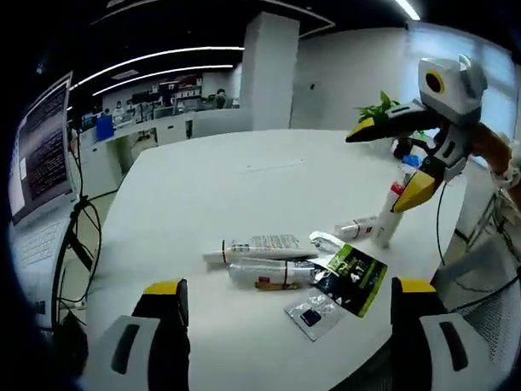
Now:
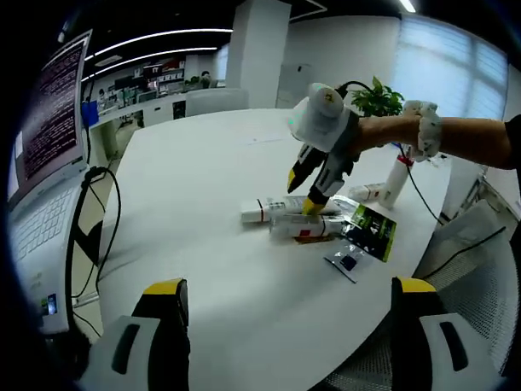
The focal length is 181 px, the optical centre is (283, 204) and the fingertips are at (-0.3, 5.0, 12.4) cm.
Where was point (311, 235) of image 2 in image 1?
[272, 282]
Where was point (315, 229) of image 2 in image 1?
[275, 276]
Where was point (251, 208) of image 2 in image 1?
[214, 250]
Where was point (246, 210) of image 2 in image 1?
[208, 251]
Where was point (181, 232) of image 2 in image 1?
[152, 266]
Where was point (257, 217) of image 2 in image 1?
[219, 258]
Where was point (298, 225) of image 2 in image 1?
[256, 271]
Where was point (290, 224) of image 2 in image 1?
[248, 270]
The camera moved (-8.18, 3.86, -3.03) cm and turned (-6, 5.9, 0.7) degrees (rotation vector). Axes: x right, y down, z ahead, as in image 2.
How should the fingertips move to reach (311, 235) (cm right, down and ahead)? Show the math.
In image 1: (272, 282)
Lens distortion: small
With the camera's turn undone = (272, 282) rotated by (6, -5.9, -0.7) degrees = (255, 261)
Shift in x = 255 − 311 = -56 px
Pixels from centre = 255 − 283 = -28 px
Depth = (focal length × move right − pixels from centre × move ahead) ÷ shift = (181 × (-8.18) − (-28) × (-3.03)) ÷ (-56) = (-1480.58 − 84.84) ÷ (-56) = -1565.42 ÷ (-56) = 28.0 cm
Right of the camera = (x − centre x) × depth ÷ focal length = (311 − 283) × 28.0 ÷ 181 = 4.3 cm
Down from the camera = (y − centre y) × depth ÷ focal length = (235 − 204) × 28.0 ÷ 181 = 4.8 cm
Offset = (right, down, depth) − fingertips = (4.3, 4.8, 28.0) − (-0.3, 5.0, 12.4) = (4.6, -0.2, 15.6) cm
Between the fingers? no
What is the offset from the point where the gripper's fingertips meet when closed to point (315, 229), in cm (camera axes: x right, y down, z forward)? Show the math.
In image 1: (275, 276)
Lens distortion: small
With the camera's turn undone = (275, 276) rotated by (6, -5.9, -0.7) degrees = (258, 256)
Shift in x = 258 − 315 = -57 px
Pixels from centre = 258 − 283 = -25 px
Depth = (focal length × move right − pixels from centre × move ahead) ÷ shift = (181 × (-8.18) − (-25) × (-3.03)) ÷ (-57) = (-1480.58 − 75.75) ÷ (-57) = -1556.33 ÷ (-57) = 27.3 cm
Right of the camera = (x − centre x) × depth ÷ focal length = (315 − 283) × 27.3 ÷ 181 = 4.8 cm
Down from the camera = (y − centre y) × depth ÷ focal length = (229 − 204) × 27.3 ÷ 181 = 3.8 cm
Offset = (right, down, depth) − fingertips = (4.8, 3.8, 27.3) − (-0.3, 5.0, 12.4) = (5.1, -1.2, 14.9) cm
Between the fingers? no
